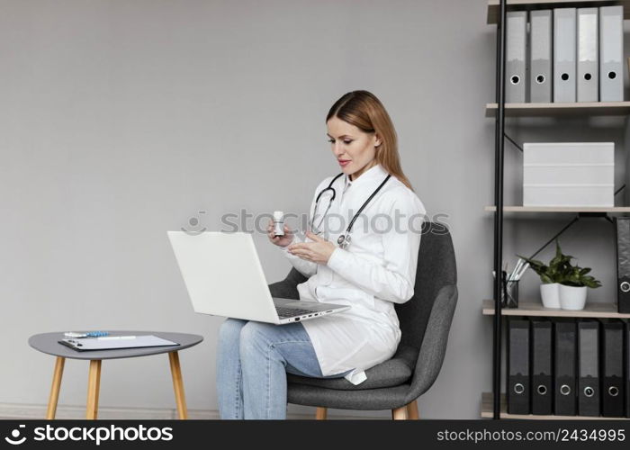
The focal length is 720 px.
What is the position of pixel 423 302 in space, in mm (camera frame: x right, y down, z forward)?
(356, 256, 2361)

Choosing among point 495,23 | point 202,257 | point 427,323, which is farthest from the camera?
point 495,23

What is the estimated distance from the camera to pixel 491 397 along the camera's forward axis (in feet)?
8.92

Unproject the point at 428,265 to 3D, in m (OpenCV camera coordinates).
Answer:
(0.37, 0.13, 2.37)

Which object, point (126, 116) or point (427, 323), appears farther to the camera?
point (126, 116)

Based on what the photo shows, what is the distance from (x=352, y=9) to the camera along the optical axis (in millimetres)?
2941

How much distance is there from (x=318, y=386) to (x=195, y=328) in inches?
45.7

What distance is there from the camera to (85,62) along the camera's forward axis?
123 inches

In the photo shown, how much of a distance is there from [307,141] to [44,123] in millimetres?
1178

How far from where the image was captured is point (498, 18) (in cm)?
266

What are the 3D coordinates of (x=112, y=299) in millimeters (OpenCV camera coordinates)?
(-874, 320, 3096)

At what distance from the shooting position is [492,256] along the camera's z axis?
2.83 meters

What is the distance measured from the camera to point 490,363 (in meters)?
2.83

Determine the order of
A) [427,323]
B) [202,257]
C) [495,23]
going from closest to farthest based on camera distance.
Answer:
[202,257] → [427,323] → [495,23]

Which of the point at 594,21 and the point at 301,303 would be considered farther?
the point at 594,21

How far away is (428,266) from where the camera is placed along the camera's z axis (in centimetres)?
237

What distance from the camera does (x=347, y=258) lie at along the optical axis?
1984 mm

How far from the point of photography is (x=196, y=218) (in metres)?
3.04

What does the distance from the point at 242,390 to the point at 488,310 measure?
37.0 inches

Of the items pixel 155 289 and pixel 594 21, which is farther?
pixel 155 289

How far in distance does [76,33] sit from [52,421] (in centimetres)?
183

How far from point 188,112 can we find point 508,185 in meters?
1.36

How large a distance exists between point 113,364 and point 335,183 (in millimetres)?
1403
